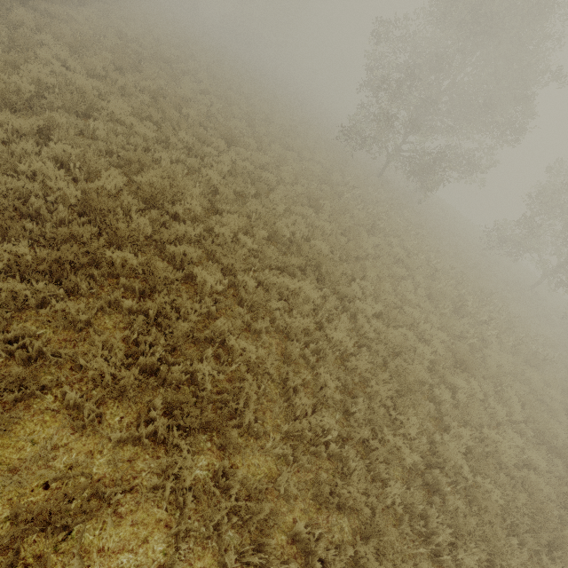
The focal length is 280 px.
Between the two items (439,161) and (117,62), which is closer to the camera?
(117,62)

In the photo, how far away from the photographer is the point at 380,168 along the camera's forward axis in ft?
87.2

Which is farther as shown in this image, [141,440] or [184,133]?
[184,133]

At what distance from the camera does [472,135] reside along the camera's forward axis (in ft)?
62.2

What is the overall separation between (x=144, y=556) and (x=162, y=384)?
1.81 m

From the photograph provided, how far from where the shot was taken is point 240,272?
611 cm

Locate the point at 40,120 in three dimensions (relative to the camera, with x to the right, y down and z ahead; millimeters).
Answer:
(-5170, -3475, 6027)

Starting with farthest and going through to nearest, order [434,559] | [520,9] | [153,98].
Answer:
[520,9], [153,98], [434,559]

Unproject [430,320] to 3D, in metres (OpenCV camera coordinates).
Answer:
(5.18, 1.30, 10.01)

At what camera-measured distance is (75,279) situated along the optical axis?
4.09 m

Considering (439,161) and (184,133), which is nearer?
(184,133)

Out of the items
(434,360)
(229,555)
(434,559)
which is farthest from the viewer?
(434,360)

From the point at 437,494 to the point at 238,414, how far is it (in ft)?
12.9

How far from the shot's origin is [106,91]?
9.13m

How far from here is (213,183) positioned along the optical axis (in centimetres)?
835

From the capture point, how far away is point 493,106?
18.0m

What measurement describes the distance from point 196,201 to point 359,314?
4.84 m

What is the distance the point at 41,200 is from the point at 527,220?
80.8 feet

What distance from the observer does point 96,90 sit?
28.1 ft

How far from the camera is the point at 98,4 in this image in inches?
671

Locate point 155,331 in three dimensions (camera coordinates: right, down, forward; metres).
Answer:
(-2.10, 0.78, 4.66)

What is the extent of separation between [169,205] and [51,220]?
2353 millimetres

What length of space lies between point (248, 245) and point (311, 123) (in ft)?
77.6
